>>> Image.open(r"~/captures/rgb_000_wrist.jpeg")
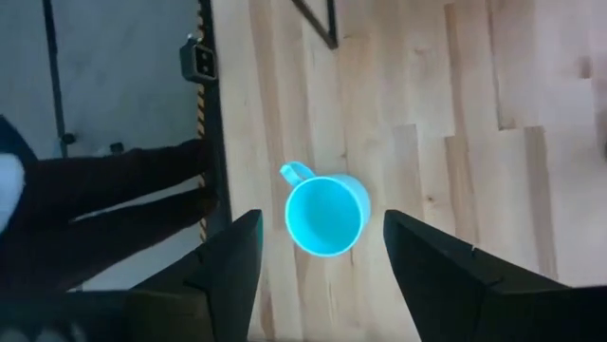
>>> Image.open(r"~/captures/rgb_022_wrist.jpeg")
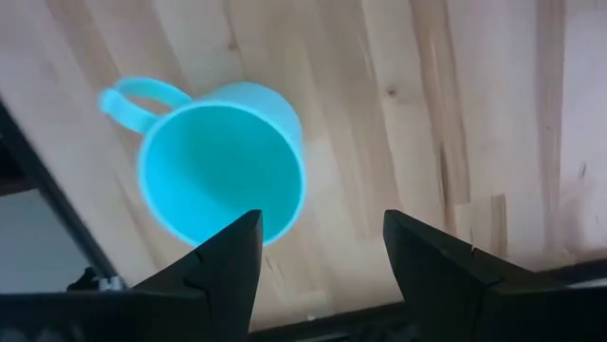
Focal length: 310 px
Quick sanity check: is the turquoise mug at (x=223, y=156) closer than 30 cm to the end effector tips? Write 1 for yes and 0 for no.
1
